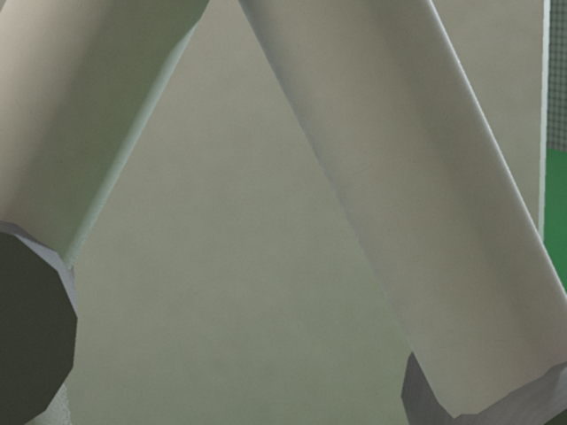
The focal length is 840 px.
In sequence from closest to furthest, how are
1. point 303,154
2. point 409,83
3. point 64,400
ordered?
point 409,83, point 64,400, point 303,154

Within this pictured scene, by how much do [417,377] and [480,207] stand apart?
88 mm

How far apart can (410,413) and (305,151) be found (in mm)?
319

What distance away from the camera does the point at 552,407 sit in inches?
10.42

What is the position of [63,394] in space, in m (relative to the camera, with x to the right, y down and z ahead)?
(-0.081, 0.067, 0.310)

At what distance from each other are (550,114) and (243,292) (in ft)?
10.709

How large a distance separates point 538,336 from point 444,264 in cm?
4.1

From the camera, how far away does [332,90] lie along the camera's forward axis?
0.266 meters

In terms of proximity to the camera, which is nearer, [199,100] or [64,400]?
[64,400]

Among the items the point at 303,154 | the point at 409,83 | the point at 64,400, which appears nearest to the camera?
the point at 409,83

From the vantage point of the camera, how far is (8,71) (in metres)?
0.259

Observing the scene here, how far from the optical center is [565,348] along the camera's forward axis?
283mm

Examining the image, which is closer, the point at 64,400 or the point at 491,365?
the point at 491,365

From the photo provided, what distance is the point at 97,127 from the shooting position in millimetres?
265

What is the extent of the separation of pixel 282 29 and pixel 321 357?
443 millimetres

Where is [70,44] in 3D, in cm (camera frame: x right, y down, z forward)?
(-6.5, -5.1, 25.5)

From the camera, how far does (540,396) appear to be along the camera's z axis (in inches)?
10.69

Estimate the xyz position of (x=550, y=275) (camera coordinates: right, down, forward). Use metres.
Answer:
(0.091, 0.022, 0.287)

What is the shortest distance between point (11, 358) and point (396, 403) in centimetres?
44.1

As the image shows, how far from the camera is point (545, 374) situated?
0.279 meters

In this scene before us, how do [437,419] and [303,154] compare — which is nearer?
[437,419]

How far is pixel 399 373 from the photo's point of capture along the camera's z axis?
0.646 metres

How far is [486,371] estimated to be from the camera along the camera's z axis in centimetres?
28.0
